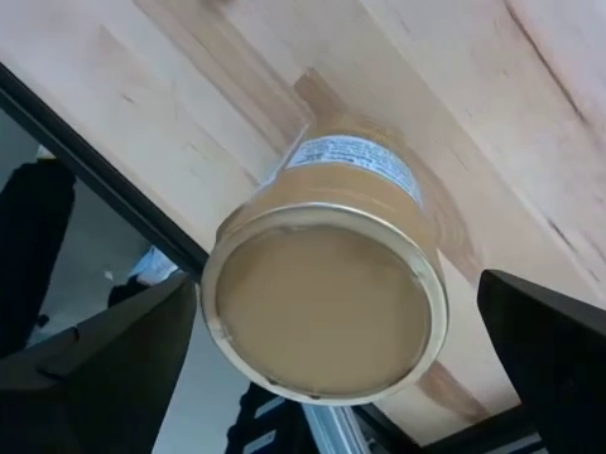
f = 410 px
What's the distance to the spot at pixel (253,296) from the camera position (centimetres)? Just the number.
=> 9.8
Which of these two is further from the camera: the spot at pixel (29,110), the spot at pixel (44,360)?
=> spot at pixel (29,110)
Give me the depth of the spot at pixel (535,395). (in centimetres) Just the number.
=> 8.6
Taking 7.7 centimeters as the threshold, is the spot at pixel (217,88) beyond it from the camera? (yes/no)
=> yes
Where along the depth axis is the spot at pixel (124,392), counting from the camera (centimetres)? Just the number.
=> 7.3
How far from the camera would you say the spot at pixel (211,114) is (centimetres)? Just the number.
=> 19.4
